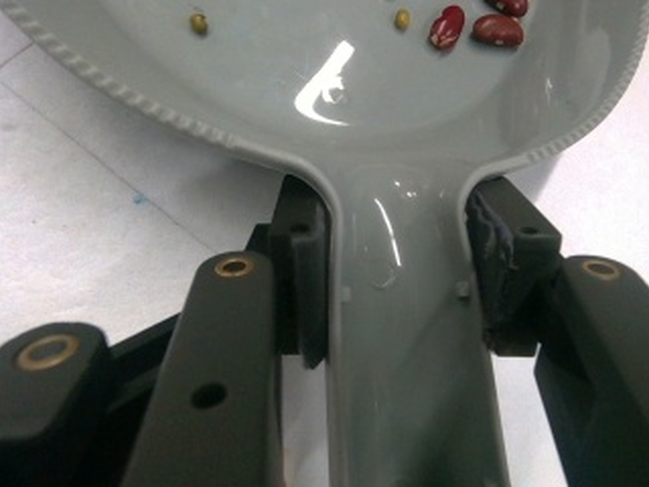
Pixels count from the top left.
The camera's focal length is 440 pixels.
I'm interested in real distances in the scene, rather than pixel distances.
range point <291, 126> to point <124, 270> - 5.1 centimetres
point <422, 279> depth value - 8.1 centimetres
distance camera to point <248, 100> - 10.7 centimetres
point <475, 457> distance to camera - 6.6 centimetres
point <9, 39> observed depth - 10.9 centimetres
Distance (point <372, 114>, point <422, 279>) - 5.2 centimetres
